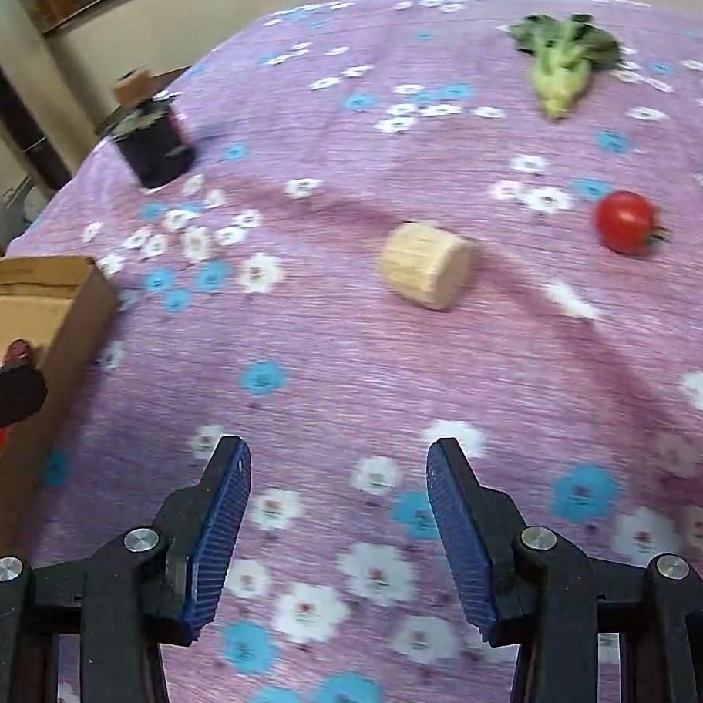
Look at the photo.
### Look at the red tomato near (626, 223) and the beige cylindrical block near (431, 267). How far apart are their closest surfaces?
0.063 metres.

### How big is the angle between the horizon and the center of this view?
54°.

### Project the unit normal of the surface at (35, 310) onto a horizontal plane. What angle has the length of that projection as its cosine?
84°.

